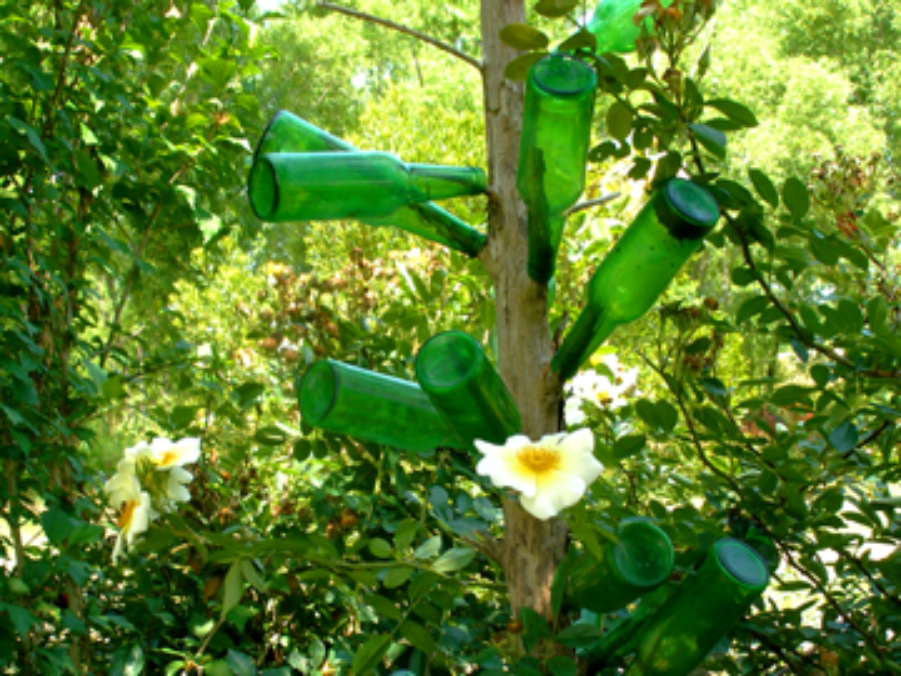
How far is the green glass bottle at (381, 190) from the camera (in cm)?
88.2
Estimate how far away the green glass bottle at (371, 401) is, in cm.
89.3
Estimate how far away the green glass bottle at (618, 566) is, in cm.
80.4
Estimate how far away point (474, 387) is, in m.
0.812
